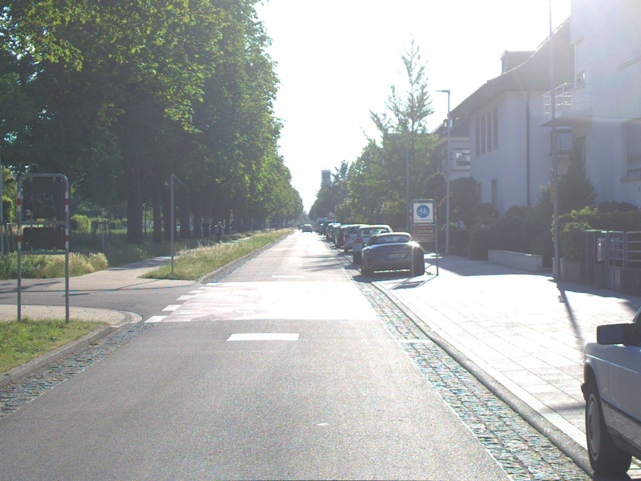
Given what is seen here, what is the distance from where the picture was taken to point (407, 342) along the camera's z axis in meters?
18.4

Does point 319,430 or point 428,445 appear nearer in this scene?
point 428,445

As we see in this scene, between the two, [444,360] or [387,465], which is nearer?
[387,465]

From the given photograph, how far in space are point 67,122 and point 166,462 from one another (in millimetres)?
42288

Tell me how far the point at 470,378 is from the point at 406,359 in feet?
6.74

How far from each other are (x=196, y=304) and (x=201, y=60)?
22711mm

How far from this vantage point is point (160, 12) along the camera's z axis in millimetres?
19306

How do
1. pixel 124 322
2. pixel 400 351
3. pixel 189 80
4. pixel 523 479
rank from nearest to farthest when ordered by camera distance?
pixel 523 479 → pixel 400 351 → pixel 124 322 → pixel 189 80

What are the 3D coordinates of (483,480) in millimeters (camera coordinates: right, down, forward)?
(991, 1445, 8329)

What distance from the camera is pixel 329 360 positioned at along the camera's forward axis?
1577 centimetres

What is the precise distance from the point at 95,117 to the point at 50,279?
49.5ft

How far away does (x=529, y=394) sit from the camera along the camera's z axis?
12564 millimetres

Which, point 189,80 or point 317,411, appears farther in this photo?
point 189,80

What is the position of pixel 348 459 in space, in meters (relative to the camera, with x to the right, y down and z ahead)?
(0.19, 1.43, 9.07)

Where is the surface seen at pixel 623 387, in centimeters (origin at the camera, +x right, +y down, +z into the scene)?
(170, 82, 769)

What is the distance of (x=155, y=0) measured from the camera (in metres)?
20.6

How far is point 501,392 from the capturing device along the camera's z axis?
42.6ft

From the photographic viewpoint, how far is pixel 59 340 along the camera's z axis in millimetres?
17802

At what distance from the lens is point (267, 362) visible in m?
15.5

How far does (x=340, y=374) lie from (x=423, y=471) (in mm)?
5672

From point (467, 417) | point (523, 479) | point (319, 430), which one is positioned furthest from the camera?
point (467, 417)

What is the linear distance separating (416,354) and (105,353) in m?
3.84

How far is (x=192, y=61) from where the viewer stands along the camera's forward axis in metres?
49.5
